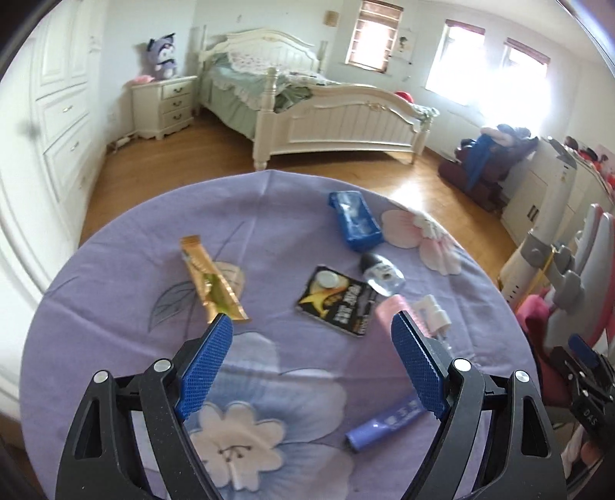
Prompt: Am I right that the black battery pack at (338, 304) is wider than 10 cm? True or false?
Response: false

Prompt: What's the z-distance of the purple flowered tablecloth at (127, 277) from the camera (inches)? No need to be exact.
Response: 7 in

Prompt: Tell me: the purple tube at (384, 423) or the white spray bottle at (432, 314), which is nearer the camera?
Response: the purple tube

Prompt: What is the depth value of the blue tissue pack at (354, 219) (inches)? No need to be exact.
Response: 11 in

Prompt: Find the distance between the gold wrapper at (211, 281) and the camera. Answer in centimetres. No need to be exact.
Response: 19 cm

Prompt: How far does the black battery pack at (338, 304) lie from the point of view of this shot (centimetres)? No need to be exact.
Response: 21 cm

